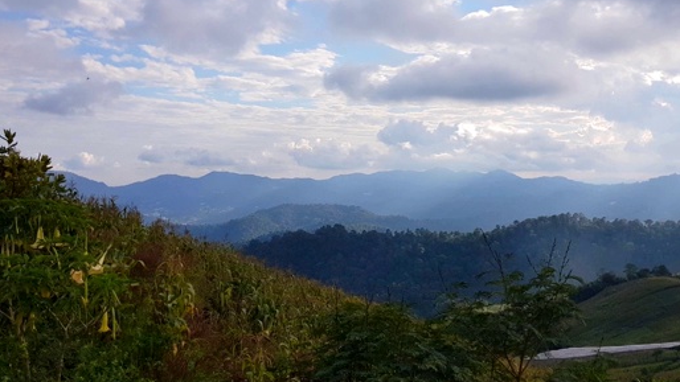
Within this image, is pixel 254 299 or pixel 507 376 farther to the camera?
pixel 254 299

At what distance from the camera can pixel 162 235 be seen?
1010 centimetres

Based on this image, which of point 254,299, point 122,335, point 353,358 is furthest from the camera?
point 254,299

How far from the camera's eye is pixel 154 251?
8.42 m

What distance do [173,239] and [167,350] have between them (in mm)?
3985

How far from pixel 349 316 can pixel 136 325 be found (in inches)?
85.4

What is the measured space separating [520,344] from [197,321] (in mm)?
3567

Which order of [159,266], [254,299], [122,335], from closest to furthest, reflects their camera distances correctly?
[122,335] < [159,266] < [254,299]

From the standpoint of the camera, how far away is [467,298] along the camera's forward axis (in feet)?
22.1

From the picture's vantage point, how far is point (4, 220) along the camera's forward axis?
6.57 metres

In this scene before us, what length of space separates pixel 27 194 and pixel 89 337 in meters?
1.89

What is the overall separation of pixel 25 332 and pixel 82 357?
95 cm

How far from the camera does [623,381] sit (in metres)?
15.2

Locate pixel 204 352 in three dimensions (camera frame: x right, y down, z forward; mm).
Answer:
(-1276, 1522, 6769)

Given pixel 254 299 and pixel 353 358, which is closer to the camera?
pixel 353 358

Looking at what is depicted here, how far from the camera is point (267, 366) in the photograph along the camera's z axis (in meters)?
7.52

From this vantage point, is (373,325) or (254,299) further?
(254,299)

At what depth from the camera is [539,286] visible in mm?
6361

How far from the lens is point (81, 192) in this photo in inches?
420

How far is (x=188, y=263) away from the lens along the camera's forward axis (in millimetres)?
9270

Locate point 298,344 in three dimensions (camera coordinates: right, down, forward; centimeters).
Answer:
(-48, 178, 829)

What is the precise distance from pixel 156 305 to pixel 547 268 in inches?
154

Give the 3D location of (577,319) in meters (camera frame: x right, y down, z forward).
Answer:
(2.14, 1.16, 6.32)
